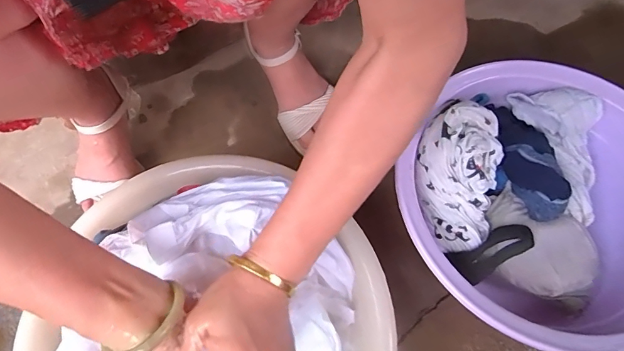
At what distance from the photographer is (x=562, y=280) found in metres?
0.458

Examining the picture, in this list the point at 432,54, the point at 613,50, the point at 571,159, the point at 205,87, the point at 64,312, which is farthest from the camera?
the point at 613,50

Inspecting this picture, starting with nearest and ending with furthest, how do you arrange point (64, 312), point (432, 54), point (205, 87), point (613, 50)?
point (432, 54)
point (64, 312)
point (205, 87)
point (613, 50)

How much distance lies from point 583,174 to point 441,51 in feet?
1.241

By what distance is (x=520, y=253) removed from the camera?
46.6 cm

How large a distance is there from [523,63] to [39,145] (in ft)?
2.183

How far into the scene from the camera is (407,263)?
1.674 ft

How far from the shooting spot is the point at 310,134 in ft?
1.781

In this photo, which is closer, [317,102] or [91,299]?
[91,299]

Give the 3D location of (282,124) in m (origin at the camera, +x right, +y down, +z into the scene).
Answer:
(-0.042, -0.073, 0.548)

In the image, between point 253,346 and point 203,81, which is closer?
point 253,346

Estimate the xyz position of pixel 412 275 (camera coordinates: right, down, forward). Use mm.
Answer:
(121, 120, 504)

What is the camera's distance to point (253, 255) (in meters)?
0.306

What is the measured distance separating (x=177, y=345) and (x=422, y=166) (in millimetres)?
311

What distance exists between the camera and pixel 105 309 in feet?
0.896

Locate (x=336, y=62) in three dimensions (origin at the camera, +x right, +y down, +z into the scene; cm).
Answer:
(3.8, -18.6, 64.1)

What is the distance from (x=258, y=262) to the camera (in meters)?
0.303

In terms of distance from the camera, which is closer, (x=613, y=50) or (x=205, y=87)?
(x=205, y=87)

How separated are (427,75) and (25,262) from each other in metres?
0.280

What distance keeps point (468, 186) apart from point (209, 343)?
12.32 inches

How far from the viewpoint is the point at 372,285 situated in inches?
15.18

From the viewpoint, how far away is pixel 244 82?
0.589 metres

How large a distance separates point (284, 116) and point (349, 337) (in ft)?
0.935
